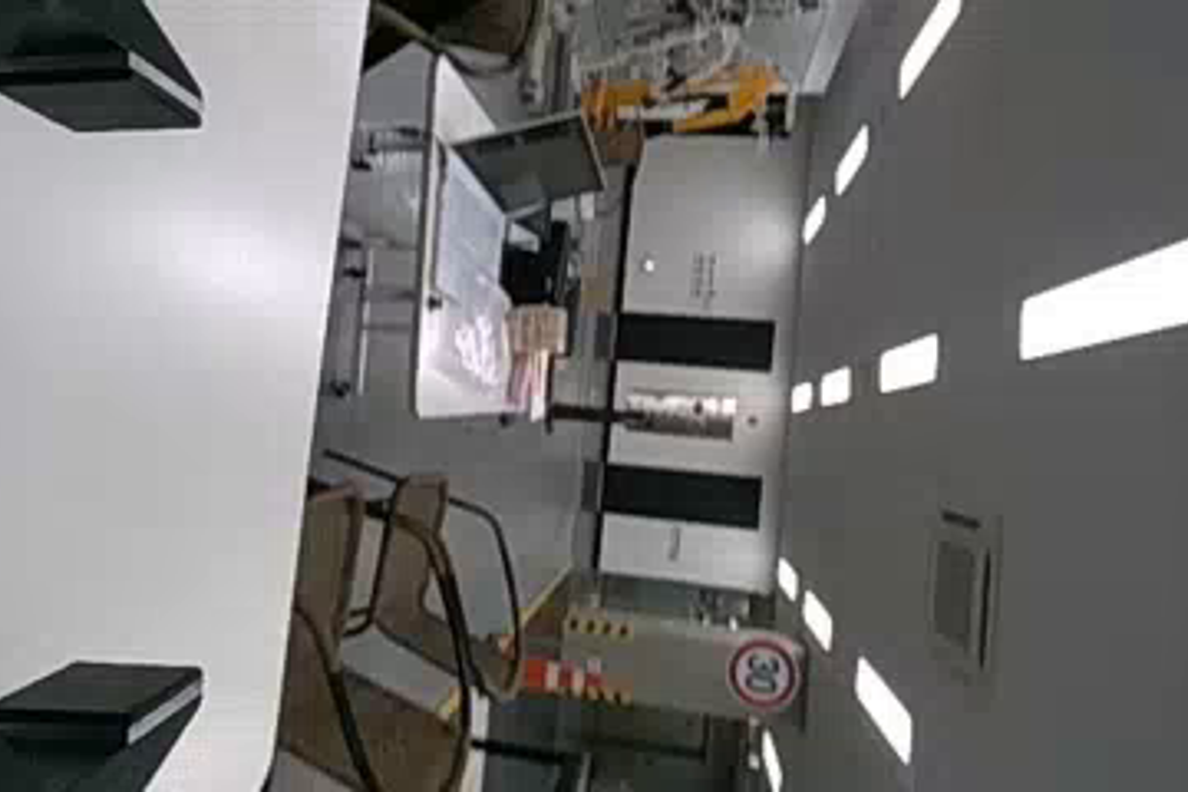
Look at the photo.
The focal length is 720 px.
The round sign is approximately 0.4 m in width.
